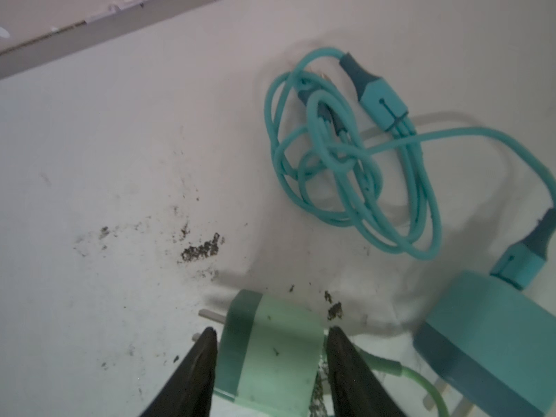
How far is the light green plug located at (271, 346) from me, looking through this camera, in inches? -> It's about 4.1 inches away.
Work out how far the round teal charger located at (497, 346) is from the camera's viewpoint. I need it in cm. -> About 9.6 centimetres from the camera.
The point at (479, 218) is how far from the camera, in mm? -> Depth: 124 millimetres.
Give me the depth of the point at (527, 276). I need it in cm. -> Looks like 10.2 centimetres.
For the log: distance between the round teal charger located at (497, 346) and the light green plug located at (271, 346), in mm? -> Somewhere around 91 millimetres.
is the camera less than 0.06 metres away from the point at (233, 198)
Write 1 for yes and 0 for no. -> 0
